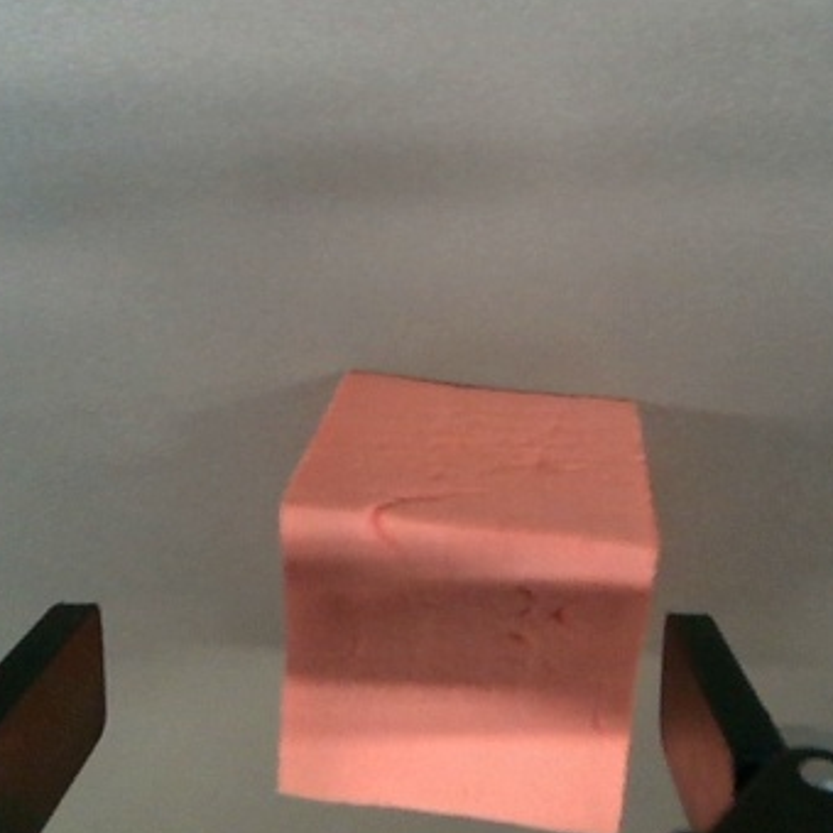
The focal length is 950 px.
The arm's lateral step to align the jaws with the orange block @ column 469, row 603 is 1.4 cm right.
